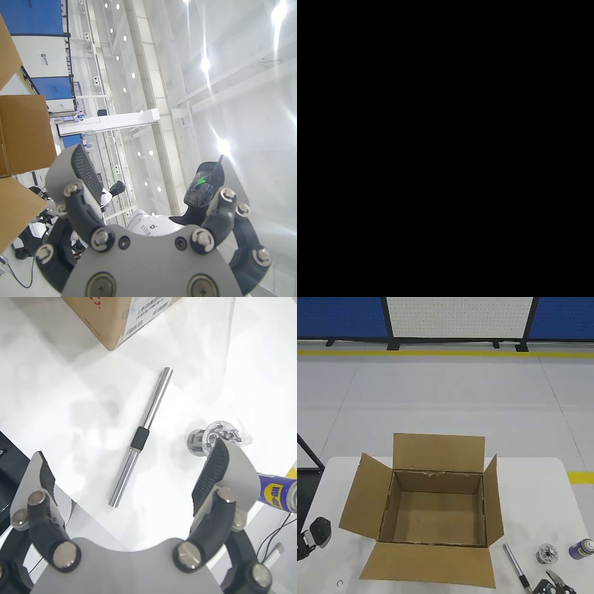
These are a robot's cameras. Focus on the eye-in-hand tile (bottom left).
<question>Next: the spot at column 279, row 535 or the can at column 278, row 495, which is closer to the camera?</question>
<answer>Going with the can at column 278, row 495.</answer>
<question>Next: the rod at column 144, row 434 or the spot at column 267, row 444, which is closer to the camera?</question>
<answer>Going with the rod at column 144, row 434.</answer>
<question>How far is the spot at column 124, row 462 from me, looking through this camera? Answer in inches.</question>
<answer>About 10 inches from the camera.</answer>
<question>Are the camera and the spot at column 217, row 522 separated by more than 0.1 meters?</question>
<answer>No</answer>
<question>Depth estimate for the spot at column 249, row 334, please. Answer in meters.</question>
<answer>Roughly 0.30 meters.</answer>
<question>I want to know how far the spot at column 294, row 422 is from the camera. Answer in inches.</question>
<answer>Depth: 13 inches.</answer>
